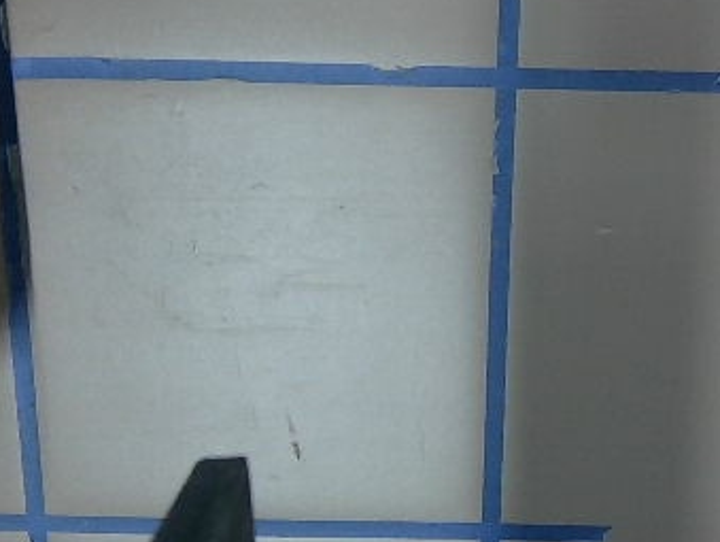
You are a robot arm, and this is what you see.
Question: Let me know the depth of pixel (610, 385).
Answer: approximately 49.6 centimetres

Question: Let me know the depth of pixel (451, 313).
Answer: approximately 49.4 centimetres

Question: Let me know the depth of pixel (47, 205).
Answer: approximately 50.1 centimetres

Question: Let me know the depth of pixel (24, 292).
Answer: approximately 51.4 centimetres

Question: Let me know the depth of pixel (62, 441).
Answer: approximately 53.4 centimetres

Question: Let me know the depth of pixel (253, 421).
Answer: approximately 52.1 centimetres

